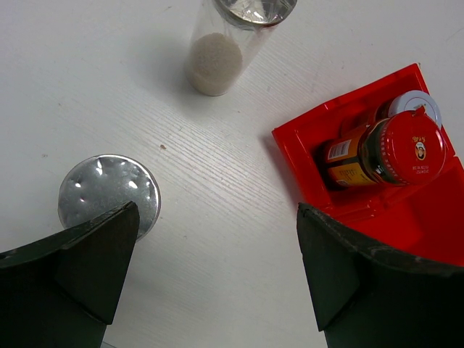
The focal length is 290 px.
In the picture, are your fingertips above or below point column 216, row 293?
The fingertips appear above point column 216, row 293 in the picture.

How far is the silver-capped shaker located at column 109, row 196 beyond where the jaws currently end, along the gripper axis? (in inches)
Around 0.5 in to go.

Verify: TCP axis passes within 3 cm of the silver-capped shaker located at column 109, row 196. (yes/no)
No.

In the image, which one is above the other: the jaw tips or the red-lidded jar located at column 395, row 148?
In the image, the red-lidded jar located at column 395, row 148 is above the jaw tips.

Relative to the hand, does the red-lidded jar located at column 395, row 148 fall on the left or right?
Right, judging by the image.

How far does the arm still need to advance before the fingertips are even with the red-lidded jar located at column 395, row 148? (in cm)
That'd be 8.6 cm.

